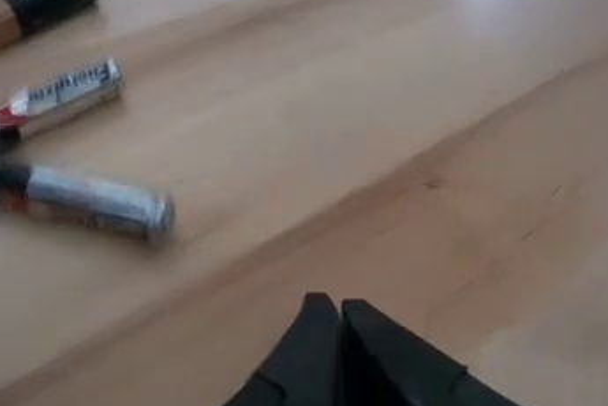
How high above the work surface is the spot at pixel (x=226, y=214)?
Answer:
0.0 in
